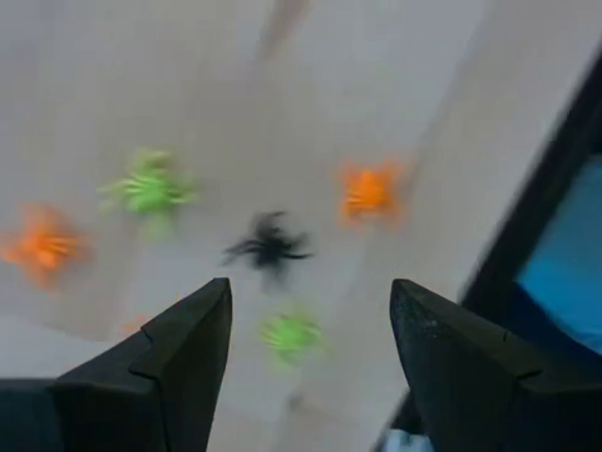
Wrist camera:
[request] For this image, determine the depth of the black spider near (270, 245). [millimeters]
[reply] 169 mm
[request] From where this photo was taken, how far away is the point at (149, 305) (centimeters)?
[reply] 16.7 cm
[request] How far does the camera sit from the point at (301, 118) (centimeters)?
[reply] 15.8 cm
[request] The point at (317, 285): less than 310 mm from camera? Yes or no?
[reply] Yes
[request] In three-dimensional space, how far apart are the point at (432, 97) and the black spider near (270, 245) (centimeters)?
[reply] 8.8 cm
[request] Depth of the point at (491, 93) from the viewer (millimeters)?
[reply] 168 mm
